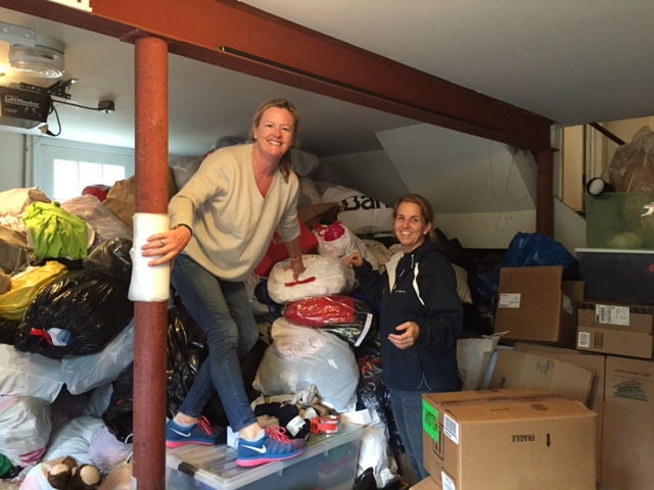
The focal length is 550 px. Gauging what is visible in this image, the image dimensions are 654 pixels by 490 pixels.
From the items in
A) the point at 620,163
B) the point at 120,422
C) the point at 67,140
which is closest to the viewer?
the point at 120,422

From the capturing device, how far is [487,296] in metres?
3.34

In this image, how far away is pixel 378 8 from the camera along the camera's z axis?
1870 mm

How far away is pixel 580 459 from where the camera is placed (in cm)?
156

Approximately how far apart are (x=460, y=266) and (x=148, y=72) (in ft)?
8.00

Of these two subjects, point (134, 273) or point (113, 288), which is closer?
point (134, 273)

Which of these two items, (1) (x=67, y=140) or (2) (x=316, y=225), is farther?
(1) (x=67, y=140)

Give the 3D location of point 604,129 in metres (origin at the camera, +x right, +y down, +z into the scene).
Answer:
(2.26, -0.94, 4.44)

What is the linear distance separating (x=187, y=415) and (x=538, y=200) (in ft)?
8.98

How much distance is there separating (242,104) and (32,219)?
127 cm

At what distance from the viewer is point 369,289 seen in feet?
7.30

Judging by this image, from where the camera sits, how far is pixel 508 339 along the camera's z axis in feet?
9.42

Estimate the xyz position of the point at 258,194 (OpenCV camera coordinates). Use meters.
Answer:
(-0.24, -0.18, 1.94)

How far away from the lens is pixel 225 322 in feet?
6.23

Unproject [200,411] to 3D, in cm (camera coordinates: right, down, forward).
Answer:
(-47, 63, 205)

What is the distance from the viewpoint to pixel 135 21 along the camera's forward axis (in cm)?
156

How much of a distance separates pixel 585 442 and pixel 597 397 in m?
1.06

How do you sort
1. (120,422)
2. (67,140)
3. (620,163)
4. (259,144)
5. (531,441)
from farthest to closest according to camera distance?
(67,140) → (620,163) → (120,422) → (259,144) → (531,441)

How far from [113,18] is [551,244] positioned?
8.59 feet

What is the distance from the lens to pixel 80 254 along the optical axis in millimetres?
2715

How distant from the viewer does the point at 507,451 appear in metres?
1.51

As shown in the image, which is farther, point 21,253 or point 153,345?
point 21,253

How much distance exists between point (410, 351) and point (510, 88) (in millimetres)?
1651
